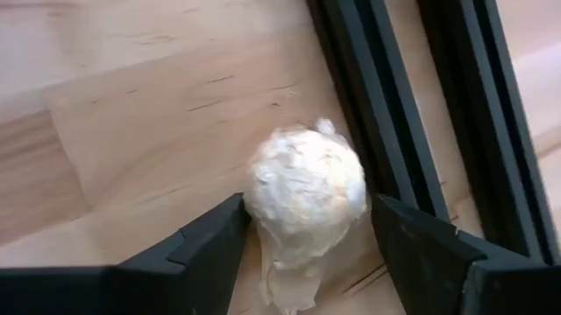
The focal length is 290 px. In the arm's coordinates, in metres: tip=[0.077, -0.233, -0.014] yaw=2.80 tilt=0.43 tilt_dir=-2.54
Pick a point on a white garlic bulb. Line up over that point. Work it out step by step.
White garlic bulb: at (305, 194)
Spot straight below the gripper: (315, 206)
Offset right in the picture ≈ -0.010 m
Offset up in the picture ≈ 0.008 m
Picture right, in the arm's axes = (cos(yaw), sin(yaw)) = (cos(2.80), sin(2.80)) = (-0.942, 0.335)
Picture up, in the arm's axes = (-sin(yaw), cos(yaw)) = (-0.335, -0.942)
Move = offset right × picture right + offset up × picture up = -0.010 × (-0.942, 0.335) + 0.008 × (-0.335, -0.942) = (0.007, -0.011) m
New position = tip + move = (0.077, -0.233) + (0.007, -0.011) = (0.084, -0.244) m
Length of the move = √(0.007² + (-0.011)²) = 0.013 m
Already lined up (within 0.02 m)? 0.013 < 0.02, so yes
